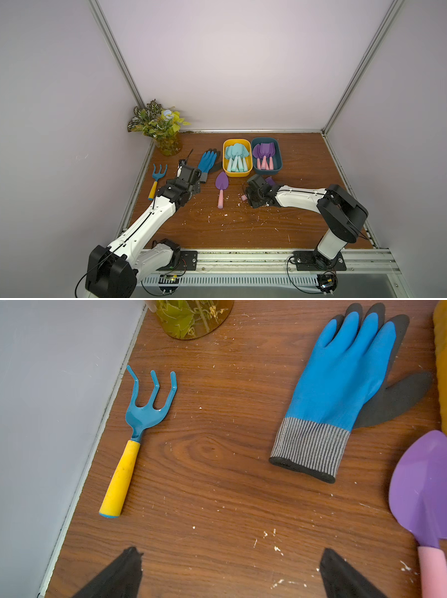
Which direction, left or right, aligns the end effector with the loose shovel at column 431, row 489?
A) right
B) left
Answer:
A
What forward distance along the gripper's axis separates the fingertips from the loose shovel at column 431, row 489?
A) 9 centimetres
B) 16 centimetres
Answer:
A
